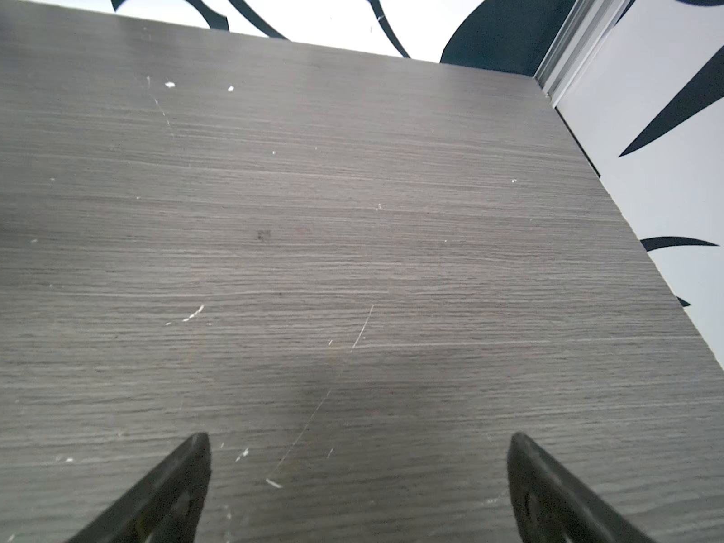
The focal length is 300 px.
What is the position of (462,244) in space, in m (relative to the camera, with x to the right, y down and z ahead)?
(0.073, -0.019, 0.221)

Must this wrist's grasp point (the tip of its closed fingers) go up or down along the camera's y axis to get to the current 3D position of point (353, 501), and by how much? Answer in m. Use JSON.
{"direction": "down", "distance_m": 0.041}

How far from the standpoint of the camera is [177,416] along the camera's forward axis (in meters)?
0.138

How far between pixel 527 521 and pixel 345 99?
318 mm

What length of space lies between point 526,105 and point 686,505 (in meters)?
0.352

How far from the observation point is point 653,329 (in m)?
0.208

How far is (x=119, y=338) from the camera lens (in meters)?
0.152

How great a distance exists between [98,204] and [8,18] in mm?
275

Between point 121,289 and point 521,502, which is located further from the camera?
point 121,289

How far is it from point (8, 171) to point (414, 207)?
26.9cm

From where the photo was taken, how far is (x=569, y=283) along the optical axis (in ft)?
0.714

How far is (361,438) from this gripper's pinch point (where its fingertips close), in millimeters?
54

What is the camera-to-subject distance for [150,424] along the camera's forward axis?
13.5cm

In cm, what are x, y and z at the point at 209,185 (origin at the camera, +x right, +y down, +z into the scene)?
(-10.6, -5.6, 21.3)

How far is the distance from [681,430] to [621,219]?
16.6 cm

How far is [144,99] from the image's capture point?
254mm

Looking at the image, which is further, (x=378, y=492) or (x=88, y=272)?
(x=88, y=272)

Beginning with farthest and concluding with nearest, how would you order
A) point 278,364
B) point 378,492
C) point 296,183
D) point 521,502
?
point 296,183 → point 278,364 → point 378,492 → point 521,502

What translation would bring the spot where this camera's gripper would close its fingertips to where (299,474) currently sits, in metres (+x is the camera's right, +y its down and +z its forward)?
(-0.029, 0.032, 0.038)

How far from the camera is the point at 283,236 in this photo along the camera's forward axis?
0.199m

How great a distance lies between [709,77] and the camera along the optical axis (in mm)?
278

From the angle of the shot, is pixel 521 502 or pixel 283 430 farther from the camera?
pixel 283 430

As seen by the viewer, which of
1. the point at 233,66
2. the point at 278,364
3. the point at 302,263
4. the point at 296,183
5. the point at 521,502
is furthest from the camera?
the point at 233,66

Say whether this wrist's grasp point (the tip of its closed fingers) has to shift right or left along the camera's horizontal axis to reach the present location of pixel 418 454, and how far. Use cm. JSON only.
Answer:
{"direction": "right", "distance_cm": 2.6}

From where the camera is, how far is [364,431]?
14.5 centimetres

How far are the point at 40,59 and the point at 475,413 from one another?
42.8 cm

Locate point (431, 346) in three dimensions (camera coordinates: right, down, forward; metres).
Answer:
(0.040, 0.040, 0.174)
